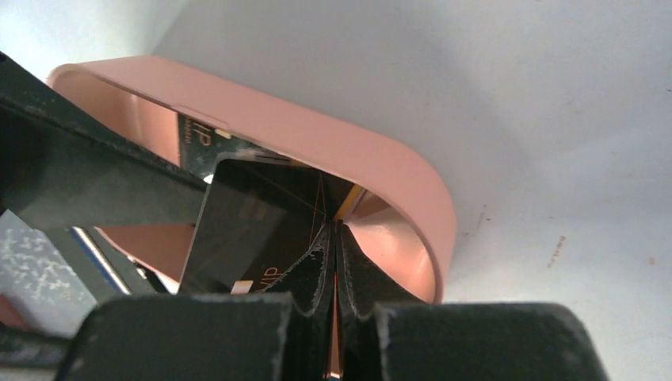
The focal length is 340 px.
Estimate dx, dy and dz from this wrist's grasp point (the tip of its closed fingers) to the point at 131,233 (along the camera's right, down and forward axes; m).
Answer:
(-0.116, 0.008, 0.044)

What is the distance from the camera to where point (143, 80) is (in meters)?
0.134

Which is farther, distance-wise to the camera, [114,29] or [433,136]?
[114,29]

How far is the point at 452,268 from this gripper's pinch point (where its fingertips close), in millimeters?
55

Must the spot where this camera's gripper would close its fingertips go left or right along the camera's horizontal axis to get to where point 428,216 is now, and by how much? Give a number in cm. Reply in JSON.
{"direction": "right", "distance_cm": 3.0}

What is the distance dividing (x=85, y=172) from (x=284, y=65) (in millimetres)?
82

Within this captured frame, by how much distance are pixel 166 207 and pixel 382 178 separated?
0.253ft

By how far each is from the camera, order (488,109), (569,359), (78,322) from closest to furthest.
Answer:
1. (569,359)
2. (488,109)
3. (78,322)

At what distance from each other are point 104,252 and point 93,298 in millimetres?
94

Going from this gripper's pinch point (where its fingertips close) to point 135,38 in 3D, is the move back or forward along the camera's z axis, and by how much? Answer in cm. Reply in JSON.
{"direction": "forward", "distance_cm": 2.3}

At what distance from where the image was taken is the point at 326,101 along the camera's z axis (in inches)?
5.54

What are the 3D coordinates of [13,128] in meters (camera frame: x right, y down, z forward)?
(-0.093, -0.018, 0.097)

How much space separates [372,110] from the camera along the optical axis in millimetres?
134

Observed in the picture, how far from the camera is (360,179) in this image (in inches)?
4.05

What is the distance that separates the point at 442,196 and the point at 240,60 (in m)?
0.104

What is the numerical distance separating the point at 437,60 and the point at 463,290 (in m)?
0.099

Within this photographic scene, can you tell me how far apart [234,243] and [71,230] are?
264 mm

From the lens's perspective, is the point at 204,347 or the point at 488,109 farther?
the point at 488,109

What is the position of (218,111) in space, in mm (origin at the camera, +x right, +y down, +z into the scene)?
(-43, -28, 123)

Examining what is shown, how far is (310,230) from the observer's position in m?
0.145

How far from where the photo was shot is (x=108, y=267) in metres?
0.308

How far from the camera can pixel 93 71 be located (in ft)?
0.446

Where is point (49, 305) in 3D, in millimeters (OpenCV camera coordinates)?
(-375, 148, 438)

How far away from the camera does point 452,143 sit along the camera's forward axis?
0.126 m

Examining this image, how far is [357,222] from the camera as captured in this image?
152 mm

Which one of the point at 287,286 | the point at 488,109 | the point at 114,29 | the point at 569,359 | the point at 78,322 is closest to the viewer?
the point at 569,359

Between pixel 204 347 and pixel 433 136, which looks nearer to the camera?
pixel 204 347
